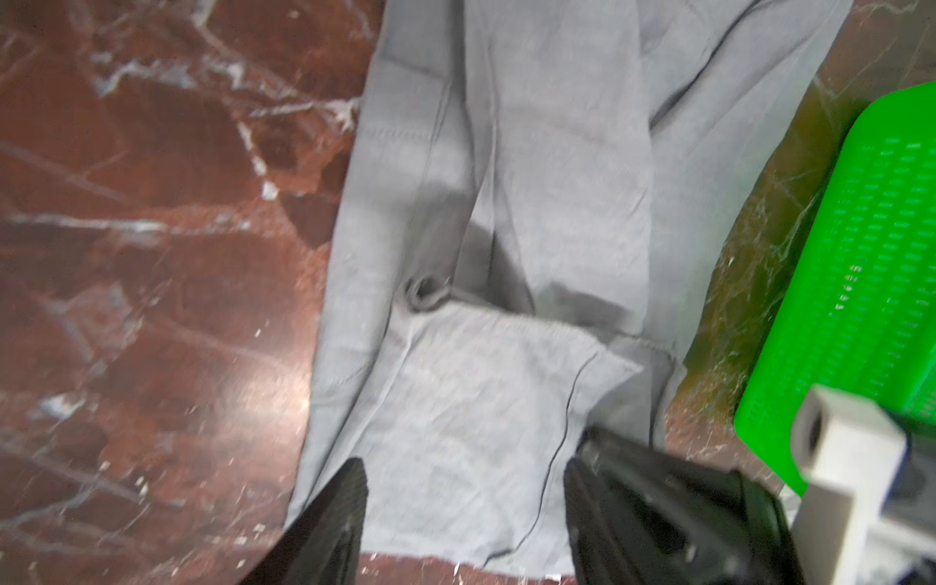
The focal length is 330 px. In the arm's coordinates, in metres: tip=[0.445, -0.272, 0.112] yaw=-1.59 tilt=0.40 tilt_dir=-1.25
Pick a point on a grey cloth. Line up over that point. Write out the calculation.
Grey cloth: pixel (570, 132)
Where the gripper would land: (408, 358)
Gap right in the picture ≈ 0.073 m
Gap up in the picture ≈ 0.092 m
Picture right, in the arm's axes = (cos(yaw), sin(yaw)) = (cos(-1.59), sin(-1.59)) = (-0.019, -1.000)
Picture up, in the arm's axes = (-sin(yaw), cos(yaw)) = (1.000, -0.019)
Move = gap right × picture right + gap up × picture up = 0.073 × (-0.019, -1.000) + 0.092 × (1.000, -0.019) = (0.091, -0.075) m
Target = tip + move = (0.445, -0.272) + (0.091, -0.075) = (0.536, -0.347) m
Length of the move = √(0.091² + (-0.075)²) = 0.118 m
Lined up to begin with (within 0.02 m)? 0.118 ≥ 0.02, so no
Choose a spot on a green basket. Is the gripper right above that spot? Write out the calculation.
Green basket: pixel (853, 334)
Where the gripper would land: (408, 358)
Gap right in the picture ≈ 0.328 m
Gap up in the picture ≈ -0.030 m, after correcting for the viewing angle (in raw pixels, the point is above the landing spot)
Picture right, in the arm's axes = (cos(yaw), sin(yaw)) = (cos(-1.59), sin(-1.59)) = (-0.019, -1.000)
Picture up, in the arm's axes = (-sin(yaw), cos(yaw)) = (1.000, -0.019)
Move = gap right × picture right + gap up × picture up = 0.328 × (-0.019, -1.000) + (-0.030) × (1.000, -0.019) = (-0.036, -0.327) m
Target = tip + move = (0.445, -0.272) + (-0.036, -0.327) = (0.409, -0.599) m
Length of the move = √((-0.036)² + (-0.327)²) = 0.329 m
Lined up (within 0.02 m)? 0.329 ≥ 0.02, so no
